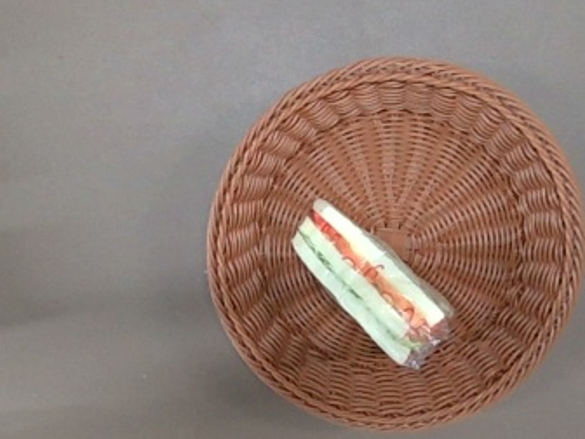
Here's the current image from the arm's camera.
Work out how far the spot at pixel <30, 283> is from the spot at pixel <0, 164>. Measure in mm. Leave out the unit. 105
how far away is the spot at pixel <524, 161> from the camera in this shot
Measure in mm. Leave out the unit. 525
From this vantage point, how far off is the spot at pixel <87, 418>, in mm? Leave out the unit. 611
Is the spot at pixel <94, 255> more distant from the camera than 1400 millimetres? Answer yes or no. No.
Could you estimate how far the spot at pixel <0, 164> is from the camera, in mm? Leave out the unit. 590
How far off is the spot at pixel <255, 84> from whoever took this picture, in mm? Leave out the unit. 570
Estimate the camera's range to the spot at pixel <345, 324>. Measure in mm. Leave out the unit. 574
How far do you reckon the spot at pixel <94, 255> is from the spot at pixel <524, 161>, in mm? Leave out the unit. 367
